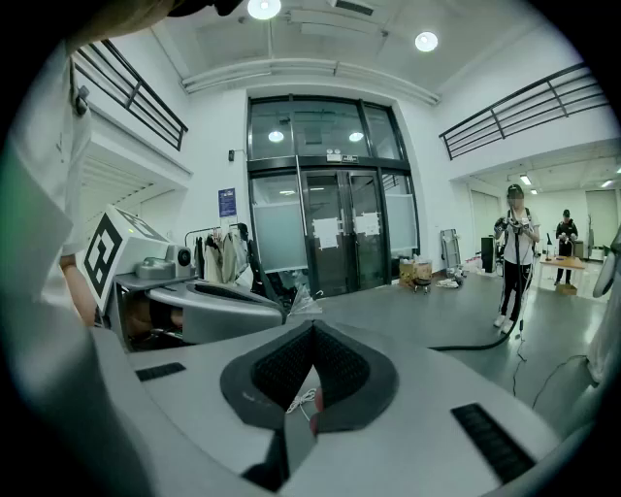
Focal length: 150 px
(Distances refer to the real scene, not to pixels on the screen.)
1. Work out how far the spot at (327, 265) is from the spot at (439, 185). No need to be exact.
About 3.4 m.
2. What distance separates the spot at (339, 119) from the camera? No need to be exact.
About 2.8 m.
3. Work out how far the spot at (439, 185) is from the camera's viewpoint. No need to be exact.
About 2.8 m.
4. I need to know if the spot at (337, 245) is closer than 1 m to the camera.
Nope.
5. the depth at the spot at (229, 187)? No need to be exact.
About 2.2 m.
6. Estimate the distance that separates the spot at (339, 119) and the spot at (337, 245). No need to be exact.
About 3.0 m.
